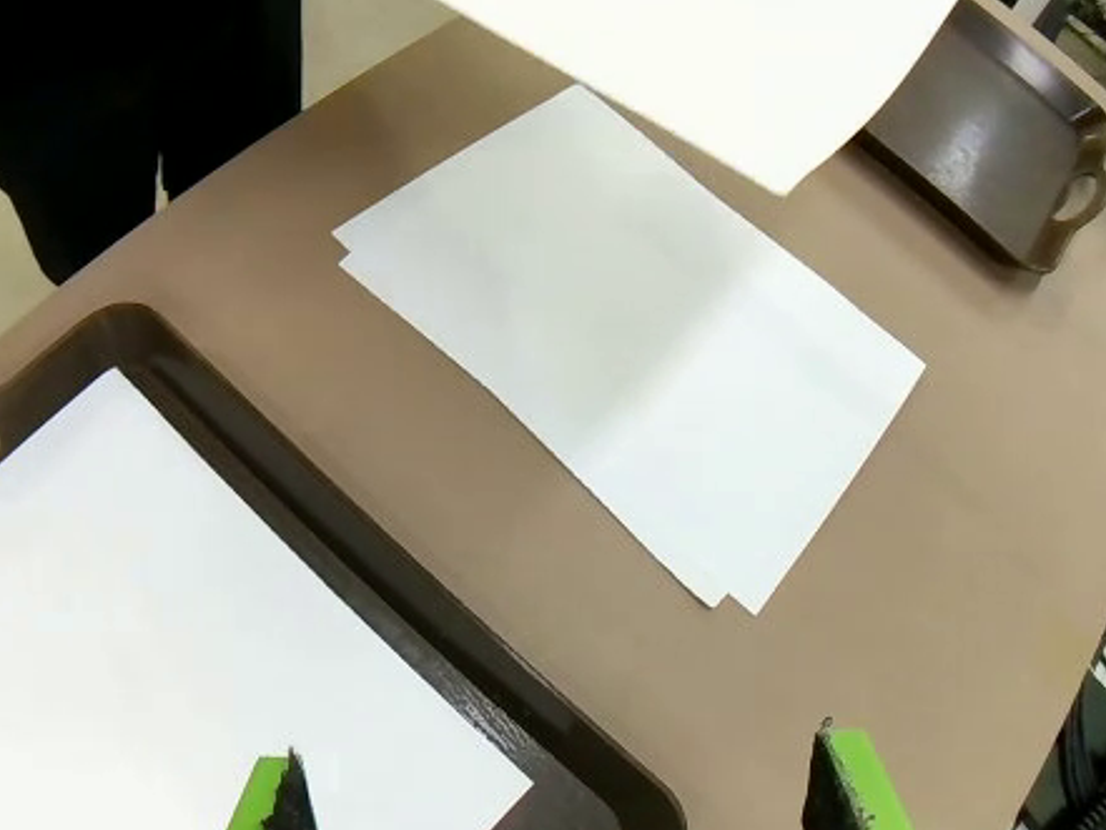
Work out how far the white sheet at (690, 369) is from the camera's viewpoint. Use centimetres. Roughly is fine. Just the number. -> 50
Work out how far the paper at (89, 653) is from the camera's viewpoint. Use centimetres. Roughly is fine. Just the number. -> 39
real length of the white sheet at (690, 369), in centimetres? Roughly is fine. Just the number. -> 31
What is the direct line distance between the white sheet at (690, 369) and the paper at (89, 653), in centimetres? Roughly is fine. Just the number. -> 35
